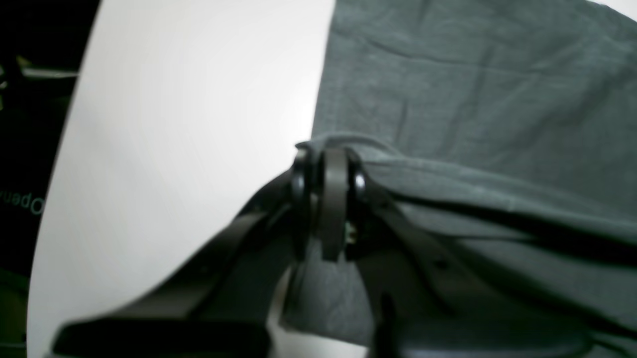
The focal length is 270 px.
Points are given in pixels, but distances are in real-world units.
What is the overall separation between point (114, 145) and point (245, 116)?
0.324 feet

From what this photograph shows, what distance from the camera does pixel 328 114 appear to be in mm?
202

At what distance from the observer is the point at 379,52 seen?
212 mm

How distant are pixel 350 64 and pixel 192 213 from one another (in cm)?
16.1

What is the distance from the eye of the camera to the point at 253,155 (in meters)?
0.195

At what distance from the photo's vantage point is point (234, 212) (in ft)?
0.616

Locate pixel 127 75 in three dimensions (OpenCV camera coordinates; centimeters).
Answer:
(-15.3, -8.3, 20.9)

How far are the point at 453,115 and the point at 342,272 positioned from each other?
0.467ft

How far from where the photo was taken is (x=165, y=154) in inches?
7.73

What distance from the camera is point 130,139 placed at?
199 millimetres

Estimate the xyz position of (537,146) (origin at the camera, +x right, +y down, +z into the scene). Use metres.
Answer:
(0.159, -0.026, 0.200)

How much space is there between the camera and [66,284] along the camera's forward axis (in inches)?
7.11

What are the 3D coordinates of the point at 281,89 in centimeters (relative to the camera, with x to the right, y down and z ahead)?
(-3.2, -7.0, 20.4)

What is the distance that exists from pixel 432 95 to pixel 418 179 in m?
0.068

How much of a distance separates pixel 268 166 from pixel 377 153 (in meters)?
0.079

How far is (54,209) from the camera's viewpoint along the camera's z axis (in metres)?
0.190

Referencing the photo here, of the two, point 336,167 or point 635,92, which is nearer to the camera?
point 336,167

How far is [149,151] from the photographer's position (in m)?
0.197

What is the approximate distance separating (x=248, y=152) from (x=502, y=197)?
0.183 m

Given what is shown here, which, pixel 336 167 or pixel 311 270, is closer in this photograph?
pixel 336 167

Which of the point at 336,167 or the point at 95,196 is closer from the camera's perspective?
the point at 336,167
